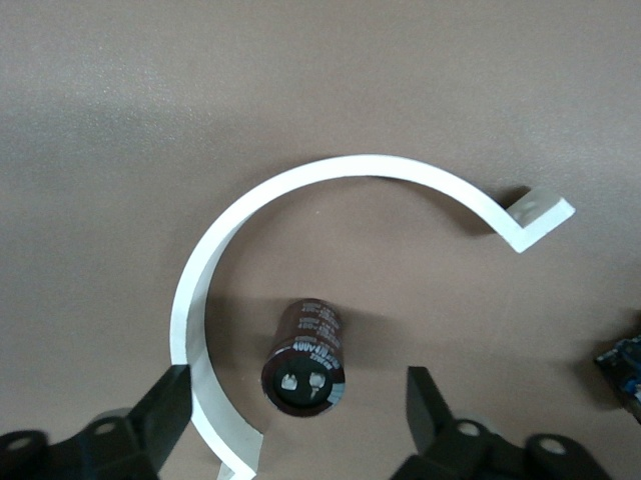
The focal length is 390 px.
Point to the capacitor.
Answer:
(302, 358)

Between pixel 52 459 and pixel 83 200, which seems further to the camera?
pixel 83 200

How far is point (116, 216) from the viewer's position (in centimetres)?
17.2

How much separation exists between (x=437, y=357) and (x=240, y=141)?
0.13m

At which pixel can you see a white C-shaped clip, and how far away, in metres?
(331, 173), 0.142 metres

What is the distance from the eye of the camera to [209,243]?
0.15 metres

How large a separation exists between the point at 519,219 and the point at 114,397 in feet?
0.67

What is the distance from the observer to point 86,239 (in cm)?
17.5

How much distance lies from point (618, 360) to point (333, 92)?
0.17m

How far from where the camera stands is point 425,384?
0.445 feet

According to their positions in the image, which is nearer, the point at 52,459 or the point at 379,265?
the point at 52,459

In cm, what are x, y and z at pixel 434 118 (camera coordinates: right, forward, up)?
(4.5, 15.8, 5.2)

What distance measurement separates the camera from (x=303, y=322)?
15.3 centimetres

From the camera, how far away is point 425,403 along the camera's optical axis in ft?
0.41

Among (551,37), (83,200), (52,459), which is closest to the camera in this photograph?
(52,459)

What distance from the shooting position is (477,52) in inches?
6.00

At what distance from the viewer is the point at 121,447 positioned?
9.7 centimetres

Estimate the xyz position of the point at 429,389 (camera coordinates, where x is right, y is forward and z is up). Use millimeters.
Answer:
(36, 132, -50)

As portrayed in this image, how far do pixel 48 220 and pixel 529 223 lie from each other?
0.664 feet
